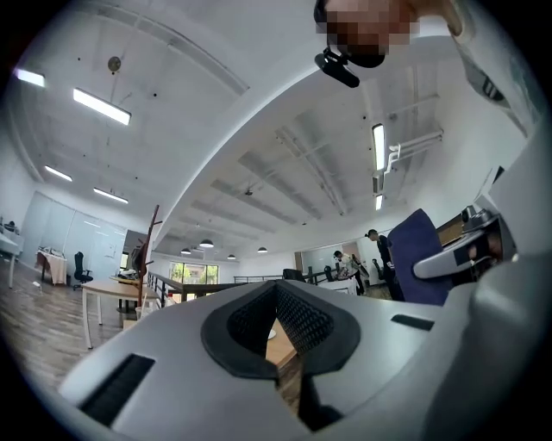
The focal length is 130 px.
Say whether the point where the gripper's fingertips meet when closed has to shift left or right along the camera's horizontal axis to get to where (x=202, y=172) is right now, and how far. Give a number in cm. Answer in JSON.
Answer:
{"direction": "left", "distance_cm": 83.8}

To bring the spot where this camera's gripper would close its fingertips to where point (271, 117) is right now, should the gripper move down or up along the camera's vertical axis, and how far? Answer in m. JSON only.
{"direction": "up", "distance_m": 0.850}

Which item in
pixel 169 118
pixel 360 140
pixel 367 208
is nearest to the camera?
pixel 169 118

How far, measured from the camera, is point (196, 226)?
5.201 metres

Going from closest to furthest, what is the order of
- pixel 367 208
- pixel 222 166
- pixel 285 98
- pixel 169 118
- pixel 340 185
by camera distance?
pixel 285 98 → pixel 222 166 → pixel 169 118 → pixel 340 185 → pixel 367 208

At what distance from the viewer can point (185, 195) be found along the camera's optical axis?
1.699 meters

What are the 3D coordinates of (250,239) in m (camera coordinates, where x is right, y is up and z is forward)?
(-1.361, -1.222, 7.167)

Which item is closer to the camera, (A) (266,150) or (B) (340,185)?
(A) (266,150)

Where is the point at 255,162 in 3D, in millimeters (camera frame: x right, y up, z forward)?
(-470, 1375, 3045)

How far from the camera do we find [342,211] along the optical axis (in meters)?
5.200

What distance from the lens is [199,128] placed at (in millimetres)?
1868

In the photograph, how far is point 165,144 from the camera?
196.5 cm

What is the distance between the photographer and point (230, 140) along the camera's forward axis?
3.385ft

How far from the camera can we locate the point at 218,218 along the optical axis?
17.194 ft

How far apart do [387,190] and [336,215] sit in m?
2.574

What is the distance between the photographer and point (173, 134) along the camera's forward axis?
6.064ft

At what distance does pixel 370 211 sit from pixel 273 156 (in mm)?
4940

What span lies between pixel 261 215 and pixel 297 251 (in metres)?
2.436

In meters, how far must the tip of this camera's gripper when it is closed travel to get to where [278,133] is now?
2.596

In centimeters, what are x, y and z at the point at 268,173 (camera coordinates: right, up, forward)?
(-16.7, 119.9, 339.0)

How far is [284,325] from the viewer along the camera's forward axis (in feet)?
0.276

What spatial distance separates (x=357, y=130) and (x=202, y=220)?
602.7 cm

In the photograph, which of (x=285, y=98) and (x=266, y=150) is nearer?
(x=285, y=98)

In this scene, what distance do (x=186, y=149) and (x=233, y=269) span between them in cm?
582.9

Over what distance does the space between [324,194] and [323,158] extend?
5.632 ft

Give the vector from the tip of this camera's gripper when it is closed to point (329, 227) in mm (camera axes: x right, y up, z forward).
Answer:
(2571, -404, 5732)

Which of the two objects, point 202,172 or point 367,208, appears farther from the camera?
point 367,208
